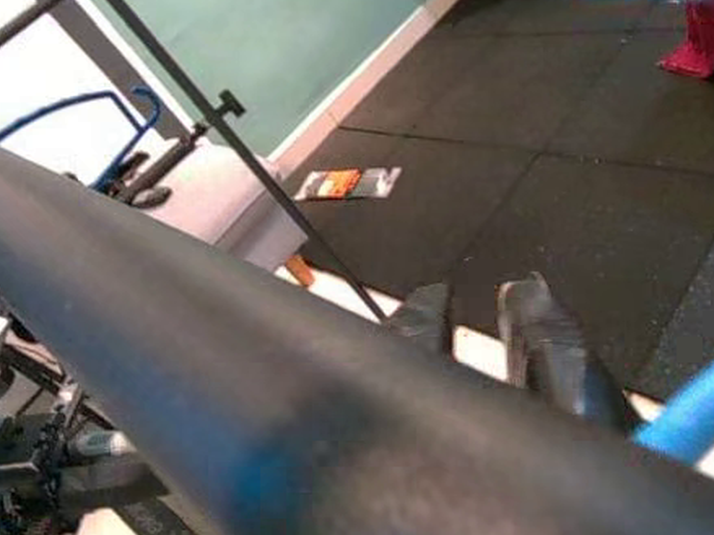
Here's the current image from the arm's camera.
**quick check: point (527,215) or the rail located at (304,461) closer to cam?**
rail located at (304,461)

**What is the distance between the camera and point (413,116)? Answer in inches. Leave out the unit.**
68.2

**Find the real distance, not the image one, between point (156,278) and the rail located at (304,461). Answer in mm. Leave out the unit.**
32

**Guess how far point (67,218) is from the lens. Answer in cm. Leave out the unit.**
11.2

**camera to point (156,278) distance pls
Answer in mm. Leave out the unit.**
84

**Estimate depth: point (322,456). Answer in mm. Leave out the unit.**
64

